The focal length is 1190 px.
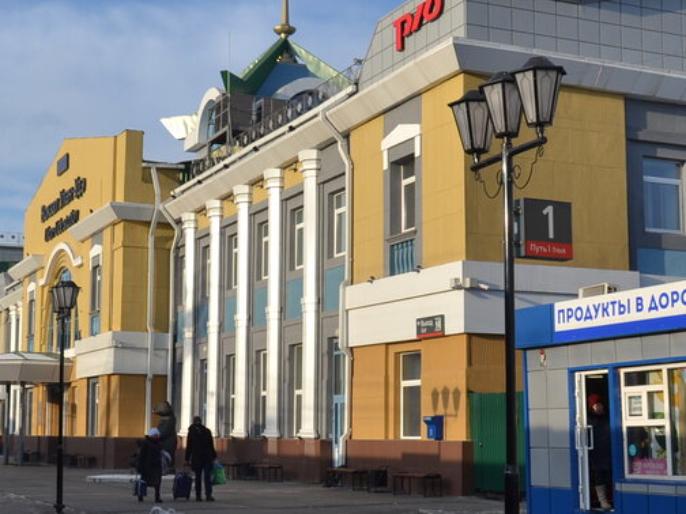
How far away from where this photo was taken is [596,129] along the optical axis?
25.8 meters

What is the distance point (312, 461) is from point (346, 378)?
8.17 ft

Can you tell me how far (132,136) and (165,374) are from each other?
28.6ft

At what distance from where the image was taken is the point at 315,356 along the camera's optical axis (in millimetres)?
30100

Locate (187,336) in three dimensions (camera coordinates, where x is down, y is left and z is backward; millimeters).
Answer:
(2605, 5110, -38607)

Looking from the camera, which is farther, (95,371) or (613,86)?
(95,371)

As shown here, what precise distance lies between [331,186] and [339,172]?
0.71 m

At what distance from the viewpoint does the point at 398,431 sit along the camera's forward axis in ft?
87.1

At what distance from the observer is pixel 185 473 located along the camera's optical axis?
22207 millimetres

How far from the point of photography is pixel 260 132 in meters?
35.2

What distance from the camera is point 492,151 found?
2482 cm

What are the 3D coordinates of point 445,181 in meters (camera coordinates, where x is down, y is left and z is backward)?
(-1.58, -2.13, -24.91)

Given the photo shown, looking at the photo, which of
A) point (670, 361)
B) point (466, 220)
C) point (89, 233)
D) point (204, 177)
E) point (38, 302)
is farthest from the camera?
point (38, 302)

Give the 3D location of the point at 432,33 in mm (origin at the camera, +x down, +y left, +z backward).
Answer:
(-4785, -1892, -25545)

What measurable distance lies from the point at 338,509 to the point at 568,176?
8964 mm

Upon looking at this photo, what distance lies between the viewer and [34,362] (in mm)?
44914

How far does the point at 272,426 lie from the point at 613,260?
36.3 feet

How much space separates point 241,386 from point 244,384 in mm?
202

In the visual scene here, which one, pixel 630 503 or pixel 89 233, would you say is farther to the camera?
pixel 89 233

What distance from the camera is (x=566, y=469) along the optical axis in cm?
1682

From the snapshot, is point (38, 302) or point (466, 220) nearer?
point (466, 220)

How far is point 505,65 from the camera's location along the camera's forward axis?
24.5 meters

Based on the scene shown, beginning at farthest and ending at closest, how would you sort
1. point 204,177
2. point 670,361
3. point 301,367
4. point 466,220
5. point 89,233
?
1. point 89,233
2. point 204,177
3. point 301,367
4. point 466,220
5. point 670,361
